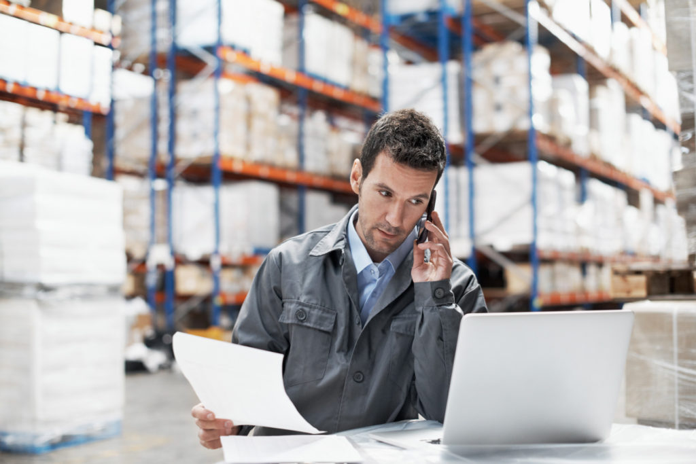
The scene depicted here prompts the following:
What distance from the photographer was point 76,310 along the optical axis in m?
3.77

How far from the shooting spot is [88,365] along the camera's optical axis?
3.83 m

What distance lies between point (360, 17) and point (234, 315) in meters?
3.98

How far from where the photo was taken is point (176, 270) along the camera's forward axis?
704 cm

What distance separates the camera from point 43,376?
356 cm

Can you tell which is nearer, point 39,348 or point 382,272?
point 382,272

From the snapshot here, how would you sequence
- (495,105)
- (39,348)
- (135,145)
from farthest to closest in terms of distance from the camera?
1. (135,145)
2. (495,105)
3. (39,348)

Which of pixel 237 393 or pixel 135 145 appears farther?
pixel 135 145

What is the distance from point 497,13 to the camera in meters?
6.51

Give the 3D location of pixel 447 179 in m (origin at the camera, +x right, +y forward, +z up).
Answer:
(0.90, 6.07, 0.48)

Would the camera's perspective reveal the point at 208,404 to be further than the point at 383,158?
No

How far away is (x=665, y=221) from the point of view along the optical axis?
30.2 ft

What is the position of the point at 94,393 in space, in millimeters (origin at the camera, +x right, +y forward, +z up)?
(-1453, 3861, -926)

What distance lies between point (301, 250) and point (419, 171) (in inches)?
15.8

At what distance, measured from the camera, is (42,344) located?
357 centimetres

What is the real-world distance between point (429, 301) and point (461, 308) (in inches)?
7.2

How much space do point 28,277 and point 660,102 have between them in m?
8.73

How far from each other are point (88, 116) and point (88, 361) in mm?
2142

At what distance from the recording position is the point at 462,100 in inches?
244

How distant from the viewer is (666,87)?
29.5ft

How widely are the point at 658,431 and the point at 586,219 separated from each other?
18.5 feet

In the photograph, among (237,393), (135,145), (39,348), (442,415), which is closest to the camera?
(237,393)

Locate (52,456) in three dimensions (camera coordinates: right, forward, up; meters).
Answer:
(-1.54, 3.52, -1.17)
